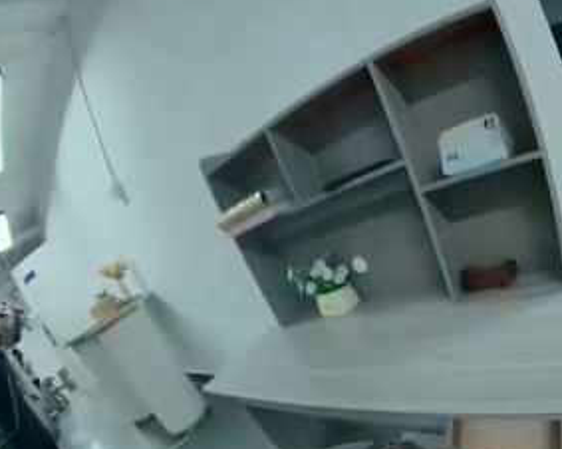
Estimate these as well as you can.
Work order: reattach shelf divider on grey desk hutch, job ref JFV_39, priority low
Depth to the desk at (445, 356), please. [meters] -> 0.398
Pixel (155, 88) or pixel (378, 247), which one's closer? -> pixel (378, 247)
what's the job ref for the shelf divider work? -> JFV_39
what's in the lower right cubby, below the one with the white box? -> It's a small dark reddish-brown object with an irregular, lumpy shape.
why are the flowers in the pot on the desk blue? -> They're not blue, they're white.
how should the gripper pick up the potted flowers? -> Grip the pot gently around its sides and keep it upright so the flowers don't get crushed.
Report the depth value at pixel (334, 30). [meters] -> 0.689
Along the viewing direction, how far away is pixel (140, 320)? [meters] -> 1.569
